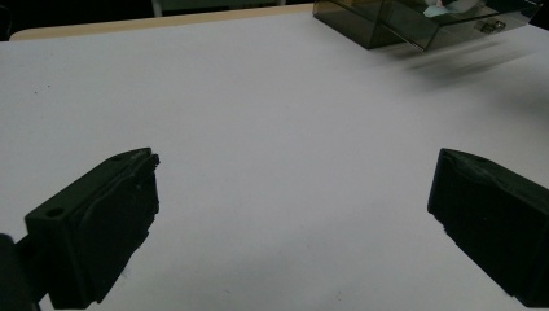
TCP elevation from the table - 8 cm.
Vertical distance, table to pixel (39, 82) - 0 cm.
